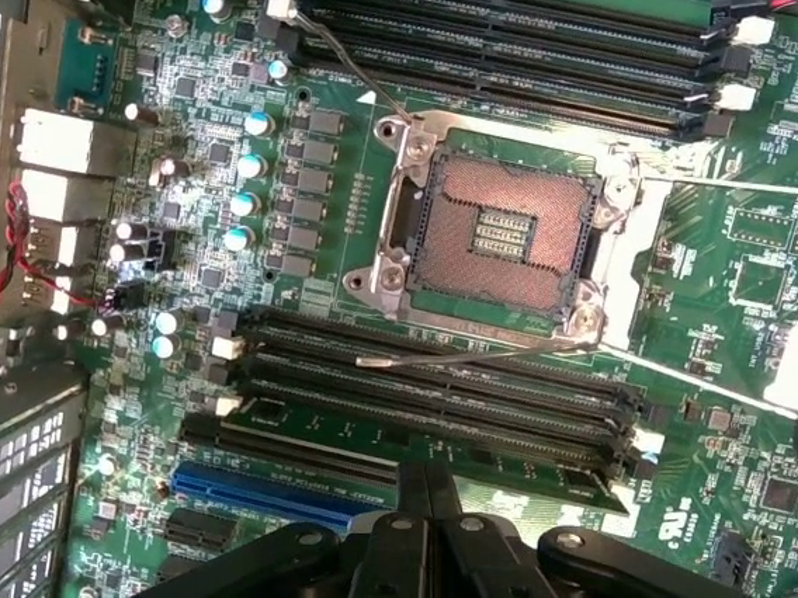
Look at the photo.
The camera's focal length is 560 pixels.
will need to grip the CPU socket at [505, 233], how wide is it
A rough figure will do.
6 centimetres.
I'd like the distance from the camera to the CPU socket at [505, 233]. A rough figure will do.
20 centimetres.
